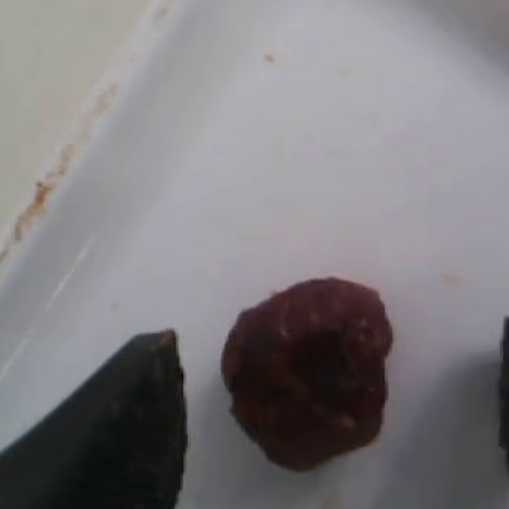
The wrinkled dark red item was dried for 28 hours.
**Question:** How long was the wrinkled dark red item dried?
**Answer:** 28 hours

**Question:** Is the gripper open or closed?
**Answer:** It is open

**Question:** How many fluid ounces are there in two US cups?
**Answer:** Two US cups hold 16 US fluid ounces.

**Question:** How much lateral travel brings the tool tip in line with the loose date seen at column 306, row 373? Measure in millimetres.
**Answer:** The left/right displacement of the loose date seen at column 306, row 373 relative to the tool tip is 5 millimetres left.

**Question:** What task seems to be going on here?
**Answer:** Picking up a red date

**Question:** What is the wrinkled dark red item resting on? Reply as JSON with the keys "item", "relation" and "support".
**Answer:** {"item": "wrinkled dark red item", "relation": "on", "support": "white tray"}

